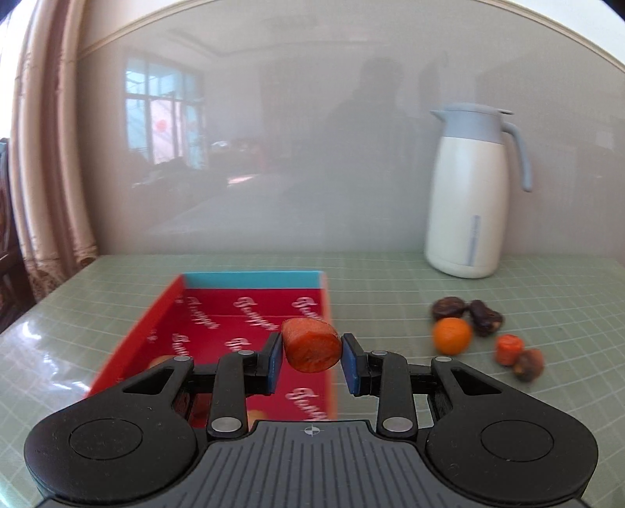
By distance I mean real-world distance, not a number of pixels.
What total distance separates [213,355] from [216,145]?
1.276ft

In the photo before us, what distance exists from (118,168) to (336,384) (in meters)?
0.612

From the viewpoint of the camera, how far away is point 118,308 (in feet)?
1.125

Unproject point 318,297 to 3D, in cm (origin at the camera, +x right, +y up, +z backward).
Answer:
(0.6, -3.1, -32.0)

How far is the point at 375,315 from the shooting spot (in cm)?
33.3

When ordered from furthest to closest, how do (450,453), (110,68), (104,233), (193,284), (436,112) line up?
(104,233) → (110,68) → (436,112) → (193,284) → (450,453)

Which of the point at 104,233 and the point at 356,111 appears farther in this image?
the point at 104,233

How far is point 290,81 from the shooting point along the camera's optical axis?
428mm

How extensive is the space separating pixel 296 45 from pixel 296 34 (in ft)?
0.083

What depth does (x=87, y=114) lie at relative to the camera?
45.9 cm

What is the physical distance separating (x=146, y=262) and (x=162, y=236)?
9.0cm

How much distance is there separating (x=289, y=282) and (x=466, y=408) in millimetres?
263

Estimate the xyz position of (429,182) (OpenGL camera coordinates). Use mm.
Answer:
(208, 154, -473)

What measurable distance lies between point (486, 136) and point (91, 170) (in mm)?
789

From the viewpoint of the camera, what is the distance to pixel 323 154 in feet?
1.562

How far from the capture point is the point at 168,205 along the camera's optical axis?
0.534m

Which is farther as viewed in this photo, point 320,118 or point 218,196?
point 218,196

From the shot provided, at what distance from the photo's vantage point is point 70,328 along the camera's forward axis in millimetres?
290

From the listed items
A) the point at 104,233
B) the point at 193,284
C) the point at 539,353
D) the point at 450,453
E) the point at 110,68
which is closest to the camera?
the point at 450,453

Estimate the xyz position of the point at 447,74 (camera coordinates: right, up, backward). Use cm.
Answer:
(23.5, 34.2, -38.8)

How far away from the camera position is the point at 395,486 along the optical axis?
41 mm

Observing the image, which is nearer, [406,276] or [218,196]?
[406,276]

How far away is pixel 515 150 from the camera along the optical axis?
418 millimetres
